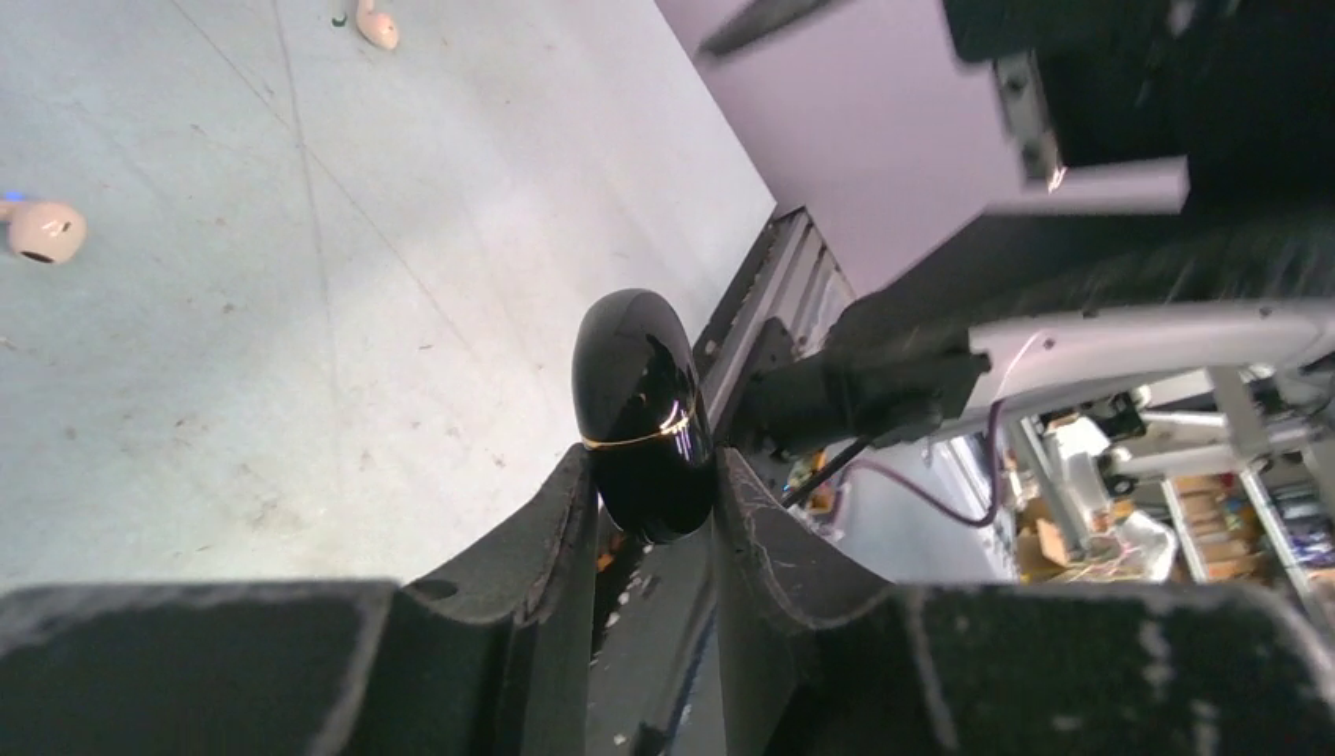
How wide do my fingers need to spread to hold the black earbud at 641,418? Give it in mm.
23 mm
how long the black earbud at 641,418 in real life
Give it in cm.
5.0 cm
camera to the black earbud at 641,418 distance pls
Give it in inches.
4.6 in
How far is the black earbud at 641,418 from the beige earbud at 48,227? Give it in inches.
7.4 in
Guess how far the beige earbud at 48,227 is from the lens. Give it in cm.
18.6 cm
